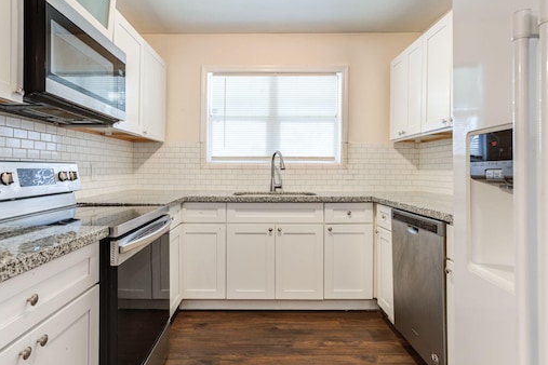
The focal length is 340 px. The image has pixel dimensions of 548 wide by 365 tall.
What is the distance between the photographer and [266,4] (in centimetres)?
261

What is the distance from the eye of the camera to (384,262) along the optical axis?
254cm

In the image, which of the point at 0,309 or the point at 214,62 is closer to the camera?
the point at 0,309

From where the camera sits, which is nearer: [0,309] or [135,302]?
[0,309]

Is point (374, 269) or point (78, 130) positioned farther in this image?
point (374, 269)

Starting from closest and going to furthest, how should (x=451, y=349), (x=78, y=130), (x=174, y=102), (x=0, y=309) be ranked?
1. (x=0, y=309)
2. (x=451, y=349)
3. (x=78, y=130)
4. (x=174, y=102)

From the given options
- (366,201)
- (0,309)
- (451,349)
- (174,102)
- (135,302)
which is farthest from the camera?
(174,102)

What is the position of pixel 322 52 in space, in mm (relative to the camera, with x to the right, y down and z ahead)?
(448, -1219, 3205)

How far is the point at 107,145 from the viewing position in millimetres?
2669

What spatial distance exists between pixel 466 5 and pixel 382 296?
206 centimetres

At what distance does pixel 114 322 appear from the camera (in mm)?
1233

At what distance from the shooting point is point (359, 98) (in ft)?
10.7

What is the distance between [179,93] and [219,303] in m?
1.91

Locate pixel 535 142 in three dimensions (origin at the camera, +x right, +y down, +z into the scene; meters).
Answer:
(0.55, -0.09, 0.76)

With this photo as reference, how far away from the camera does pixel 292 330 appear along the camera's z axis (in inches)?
95.0

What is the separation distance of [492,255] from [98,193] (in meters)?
2.45

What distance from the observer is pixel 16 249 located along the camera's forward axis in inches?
34.8

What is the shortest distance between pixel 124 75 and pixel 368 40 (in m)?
2.27

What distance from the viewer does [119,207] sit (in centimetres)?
186

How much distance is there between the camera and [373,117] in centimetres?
326

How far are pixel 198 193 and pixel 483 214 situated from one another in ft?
7.21

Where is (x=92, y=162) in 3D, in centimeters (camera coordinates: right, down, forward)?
(-132, -15, 243)

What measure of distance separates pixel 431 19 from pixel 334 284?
2.34 m
